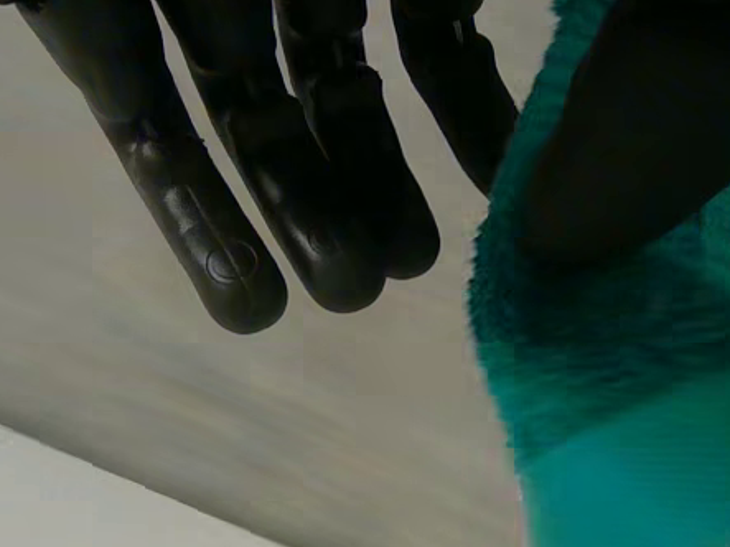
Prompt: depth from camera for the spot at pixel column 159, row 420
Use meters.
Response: 0.576 m

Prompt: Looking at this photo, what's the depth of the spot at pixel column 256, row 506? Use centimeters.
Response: 57.9 cm

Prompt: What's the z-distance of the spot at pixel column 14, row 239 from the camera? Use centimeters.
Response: 56.7 cm

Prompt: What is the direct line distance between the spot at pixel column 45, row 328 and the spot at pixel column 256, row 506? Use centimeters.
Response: 24.0 cm

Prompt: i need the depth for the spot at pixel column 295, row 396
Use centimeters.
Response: 57.0 cm

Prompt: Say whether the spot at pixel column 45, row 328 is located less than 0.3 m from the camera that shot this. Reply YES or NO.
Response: NO

